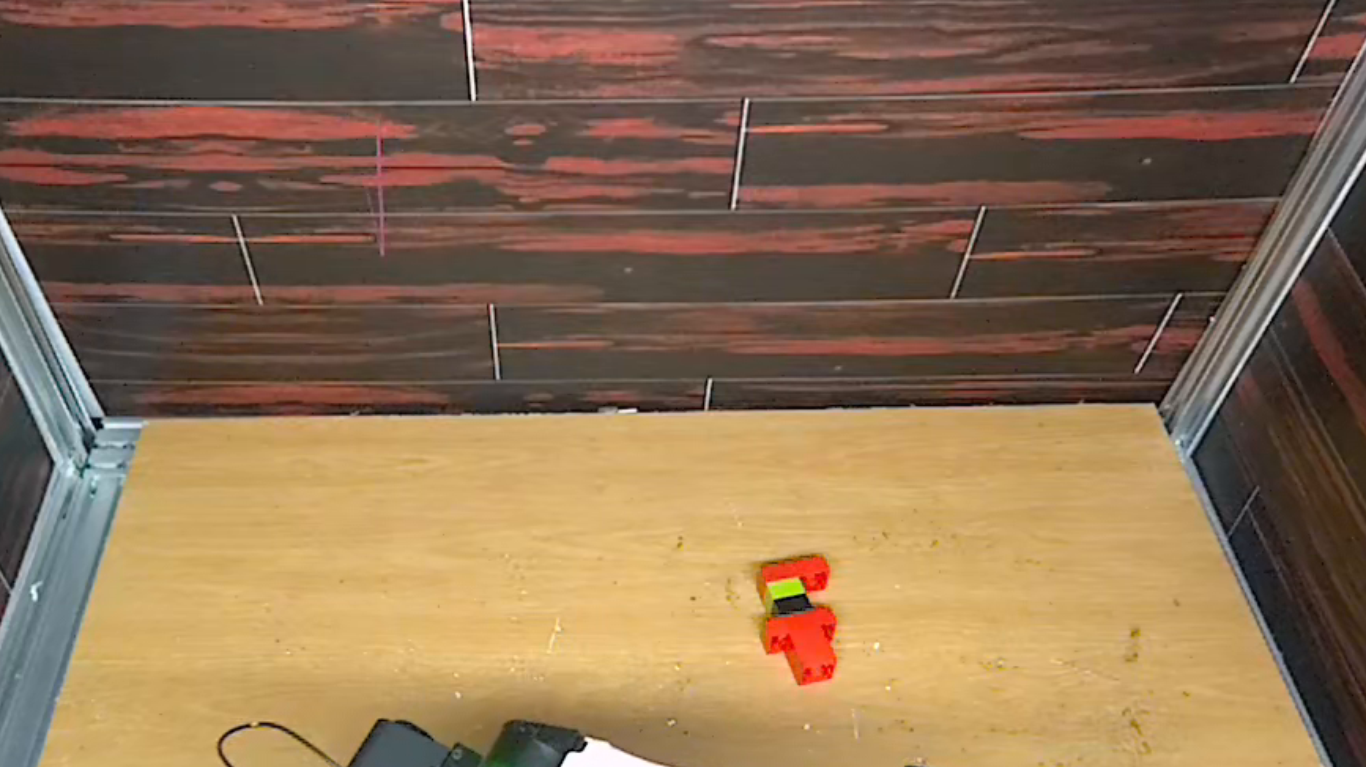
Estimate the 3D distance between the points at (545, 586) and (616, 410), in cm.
24.7
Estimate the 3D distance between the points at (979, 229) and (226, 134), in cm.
67.8
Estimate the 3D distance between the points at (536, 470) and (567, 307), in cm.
17.3
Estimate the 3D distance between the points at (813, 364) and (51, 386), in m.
0.79
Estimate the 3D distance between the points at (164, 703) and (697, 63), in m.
0.71
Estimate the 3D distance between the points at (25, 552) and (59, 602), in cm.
10.3
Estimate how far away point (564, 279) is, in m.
1.10
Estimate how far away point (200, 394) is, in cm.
123.0
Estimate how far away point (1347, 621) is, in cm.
100.1
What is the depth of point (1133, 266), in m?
1.10
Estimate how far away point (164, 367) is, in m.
1.22
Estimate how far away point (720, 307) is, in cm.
113.4
